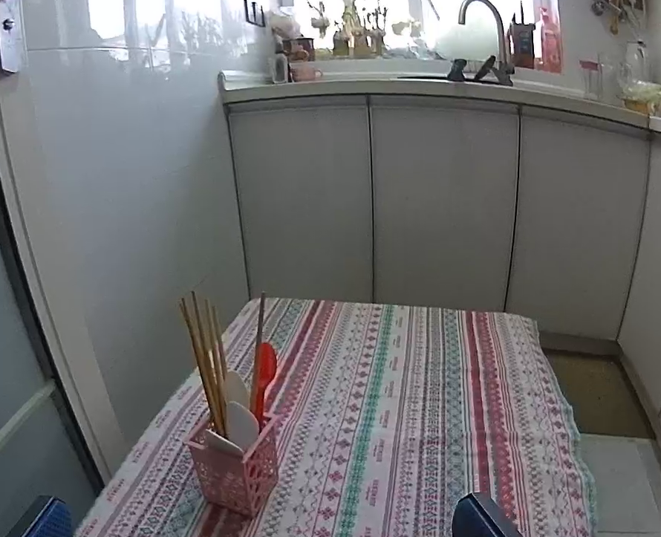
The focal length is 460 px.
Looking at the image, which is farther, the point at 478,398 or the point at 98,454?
the point at 478,398

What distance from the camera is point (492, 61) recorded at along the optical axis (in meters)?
1.141

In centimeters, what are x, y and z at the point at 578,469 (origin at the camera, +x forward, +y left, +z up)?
(50.3, -34.3, -24.3)

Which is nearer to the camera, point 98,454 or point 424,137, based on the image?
point 98,454

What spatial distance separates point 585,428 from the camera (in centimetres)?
101.9

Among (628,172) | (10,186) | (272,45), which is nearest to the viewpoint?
(10,186)

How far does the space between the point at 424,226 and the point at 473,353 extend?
1.914 feet

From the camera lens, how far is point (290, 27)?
1644 mm

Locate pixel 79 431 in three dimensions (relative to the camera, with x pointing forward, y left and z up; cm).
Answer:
(52.3, 34.0, -21.2)

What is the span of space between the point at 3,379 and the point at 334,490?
16.42 inches

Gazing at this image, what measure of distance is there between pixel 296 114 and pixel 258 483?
3.402ft

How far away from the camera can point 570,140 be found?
1106 mm

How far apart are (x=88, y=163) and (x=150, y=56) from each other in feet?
1.074

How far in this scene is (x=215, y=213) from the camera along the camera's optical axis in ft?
4.034

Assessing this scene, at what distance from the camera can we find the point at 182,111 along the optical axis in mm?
1036

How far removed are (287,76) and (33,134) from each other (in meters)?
1.227

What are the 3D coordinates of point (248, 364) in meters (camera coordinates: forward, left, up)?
(0.757, 0.139, -0.162)

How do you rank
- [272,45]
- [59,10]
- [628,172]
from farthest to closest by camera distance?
[272,45] → [628,172] → [59,10]

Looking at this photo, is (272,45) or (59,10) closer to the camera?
(59,10)

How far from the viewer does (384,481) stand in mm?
506

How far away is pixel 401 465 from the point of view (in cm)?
53.0

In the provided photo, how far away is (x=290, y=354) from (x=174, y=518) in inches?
14.94

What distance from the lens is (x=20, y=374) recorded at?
441 mm
